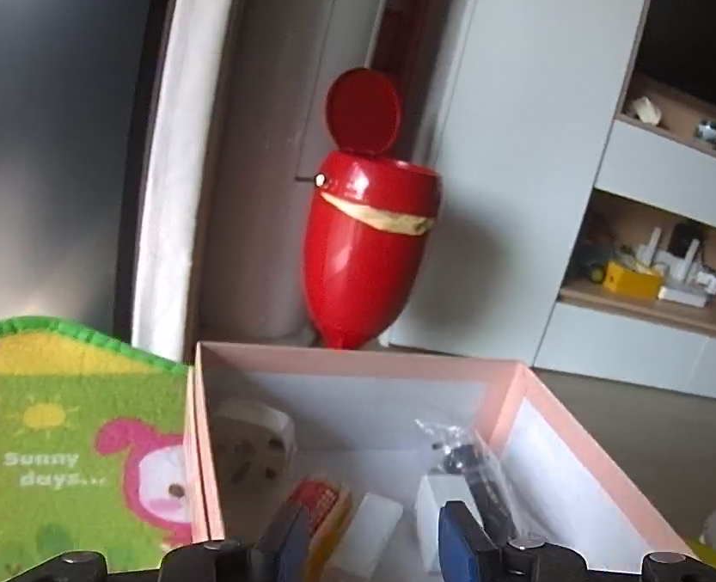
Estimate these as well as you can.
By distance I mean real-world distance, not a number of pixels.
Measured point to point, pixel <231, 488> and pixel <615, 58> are 1.55 m apart.
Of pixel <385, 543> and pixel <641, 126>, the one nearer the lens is pixel <385, 543>.
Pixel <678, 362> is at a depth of 1.85 m.
